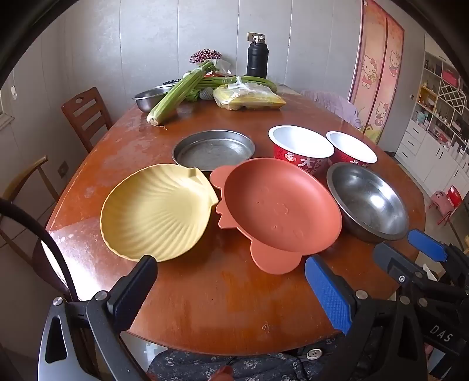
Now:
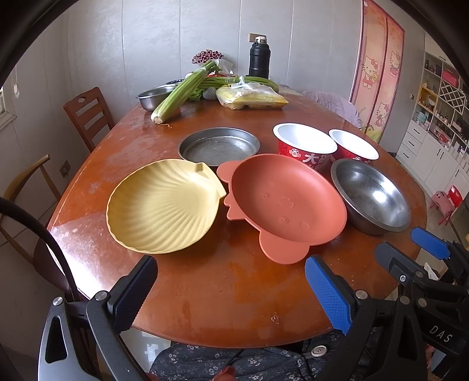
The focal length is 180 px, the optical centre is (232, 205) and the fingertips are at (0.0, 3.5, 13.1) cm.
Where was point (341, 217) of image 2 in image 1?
[336, 224]
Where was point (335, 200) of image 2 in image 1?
[331, 207]
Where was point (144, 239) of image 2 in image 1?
[137, 246]
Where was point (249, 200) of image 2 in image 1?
[242, 206]
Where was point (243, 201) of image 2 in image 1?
[235, 208]
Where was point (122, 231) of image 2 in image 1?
[115, 238]
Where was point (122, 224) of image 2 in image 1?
[115, 230]
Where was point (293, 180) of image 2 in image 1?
[288, 185]
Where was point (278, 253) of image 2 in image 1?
[269, 264]
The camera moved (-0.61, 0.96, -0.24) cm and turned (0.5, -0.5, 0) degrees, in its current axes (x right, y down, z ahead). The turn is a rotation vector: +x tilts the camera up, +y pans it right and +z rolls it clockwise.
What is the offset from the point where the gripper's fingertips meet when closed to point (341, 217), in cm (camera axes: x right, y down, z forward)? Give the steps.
Same point in image 1: (336, 224)
Lens distortion: too large to triangulate
Depth ≈ 17.8 cm
Right of the camera ≈ 12.3 cm
Down from the camera ≈ 1.4 cm
Offset = (right, down, depth) − fingertips = (12.3, 1.4, 17.8) − (0.0, 3.5, 13.1) = (12.3, -2.1, 4.7) cm
Between the fingers? no
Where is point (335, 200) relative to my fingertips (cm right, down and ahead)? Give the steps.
Same point in image 1: (331, 207)
Lens distortion: too large to triangulate
Depth ≈ 19.6 cm
Right of the camera ≈ 12.7 cm
Down from the camera ≈ -0.5 cm
Offset = (right, down, depth) − fingertips = (12.7, -0.5, 19.6) − (0.0, 3.5, 13.1) = (12.7, -4.0, 6.5) cm
Between the fingers? no
